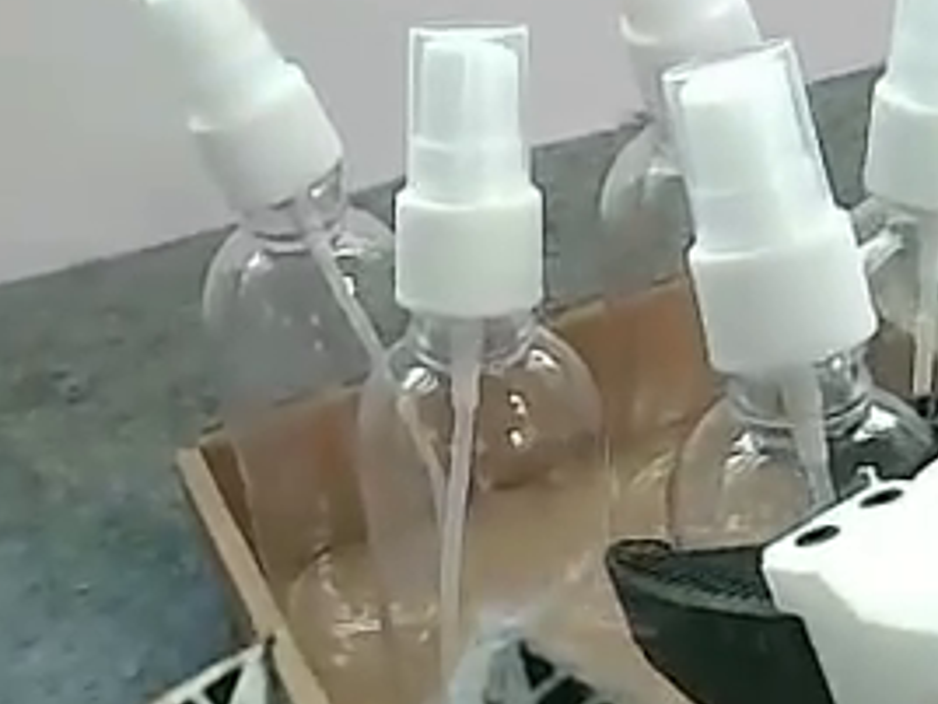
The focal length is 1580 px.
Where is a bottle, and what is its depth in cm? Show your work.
Location: (484, 344)
Edges: (359, 430), (599, 403)
Size in the image = √((599 − 359)² + (430 − 403)²) = 242 px
True size ≈ 4.0 cm
Depth = focal length × true size ÷ size in the image = 1580 × 4.0 ÷ 242 = 26.1 cm
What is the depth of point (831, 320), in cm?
20.8
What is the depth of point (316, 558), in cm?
35.2
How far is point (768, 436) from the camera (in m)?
0.223
